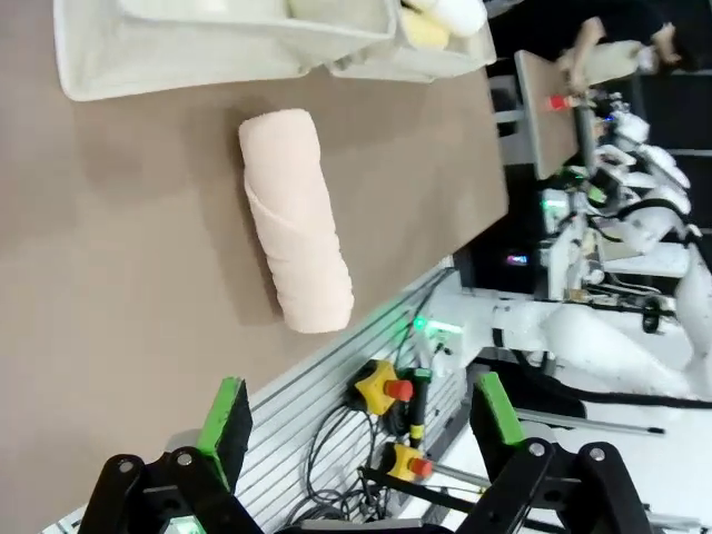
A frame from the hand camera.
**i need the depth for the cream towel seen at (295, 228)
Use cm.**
35.8 centimetres

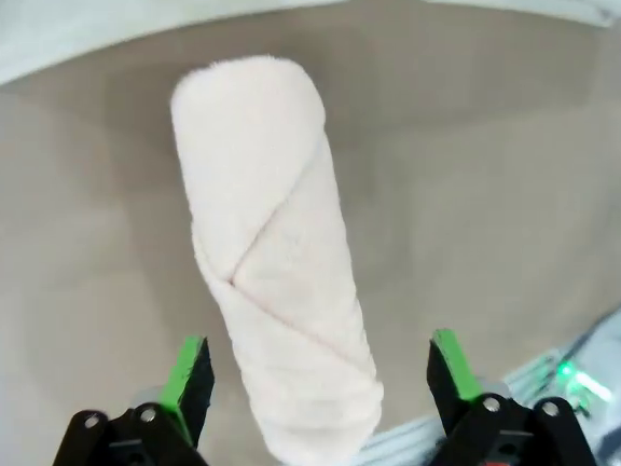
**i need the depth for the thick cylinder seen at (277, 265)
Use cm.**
17.6 centimetres

